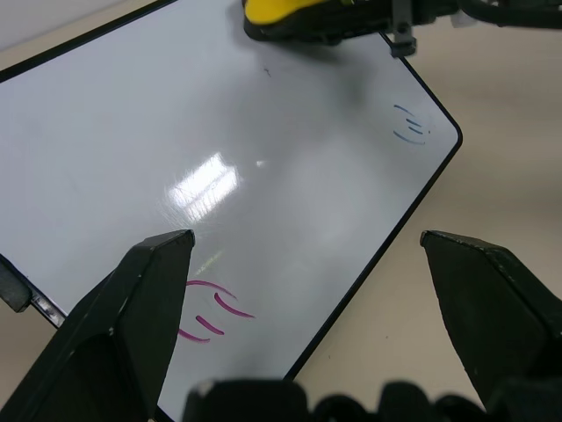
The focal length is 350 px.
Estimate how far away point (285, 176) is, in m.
0.189
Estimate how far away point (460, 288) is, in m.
0.083
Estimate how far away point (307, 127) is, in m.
0.203
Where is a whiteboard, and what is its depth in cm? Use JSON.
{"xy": [295, 154], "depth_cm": 19.5}
